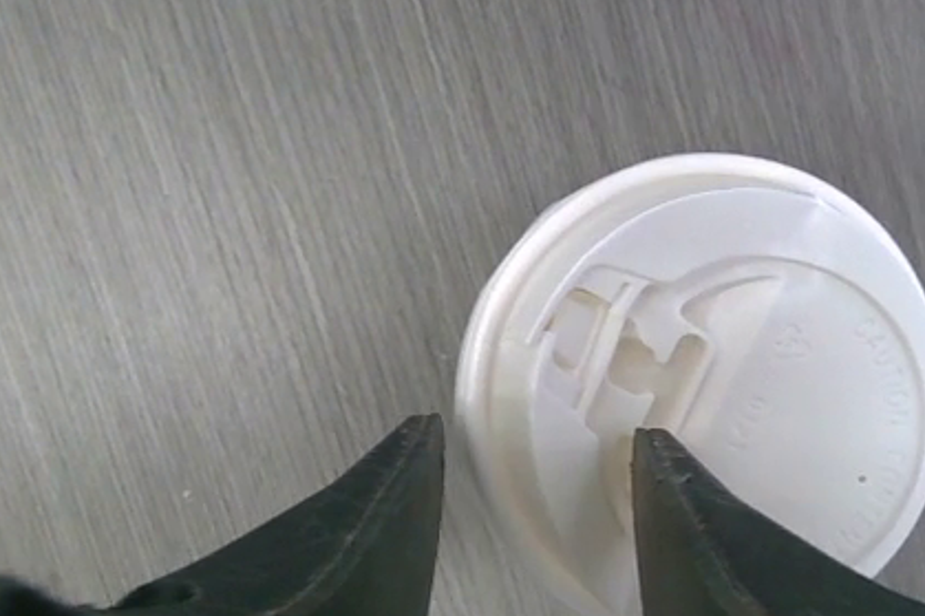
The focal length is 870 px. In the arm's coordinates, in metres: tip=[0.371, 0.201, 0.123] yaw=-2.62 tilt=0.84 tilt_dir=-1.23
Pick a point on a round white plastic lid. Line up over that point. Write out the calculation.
Round white plastic lid: pixel (714, 299)
Spot straight below the gripper: (532, 447)
Gap right in the picture: about 0.027 m
Gap up in the picture: about 0.026 m
Picture right, in the arm's axes = (cos(yaw), sin(yaw)) = (cos(-2.62), sin(-2.62)) = (-0.867, -0.498)
Picture up, in the arm's axes = (-sin(yaw), cos(yaw)) = (0.498, -0.867)
Move = gap right * picture right + gap up * picture up = 0.027 * (-0.867, -0.498) + 0.026 * (0.498, -0.867) = (-0.010, -0.036) m
Target = tip + move = (0.371, 0.201) + (-0.010, -0.036) = (0.361, 0.165) m
Length of the move = sqrt((-0.010)^2 + (-0.036)^2) = 0.037 m
Lined up before moving (within 0.02 m)? 0.037 >= 0.02, so no
